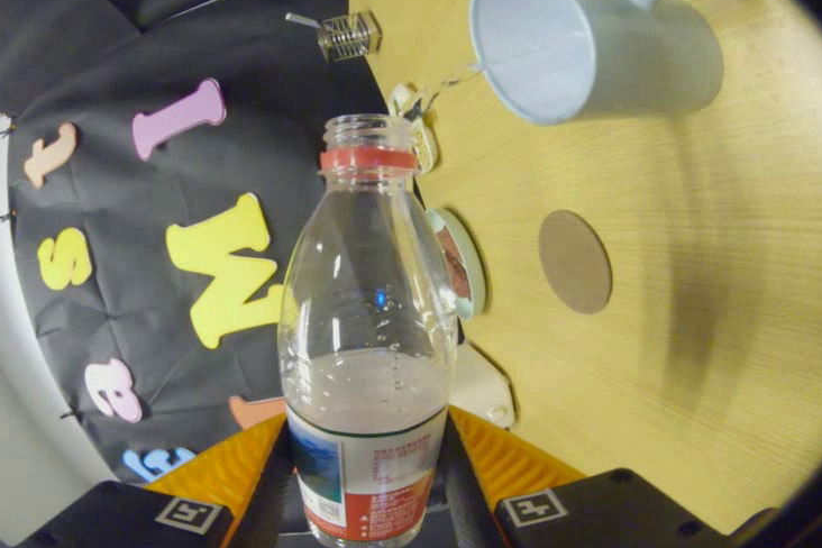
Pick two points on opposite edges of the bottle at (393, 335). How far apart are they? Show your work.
True size ≈ 5.6 cm
Edges: (279, 335), (456, 335)
Apparent size = 456 - 279 = 177 px
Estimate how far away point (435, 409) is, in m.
0.109
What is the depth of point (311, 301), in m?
0.106
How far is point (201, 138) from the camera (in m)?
0.819
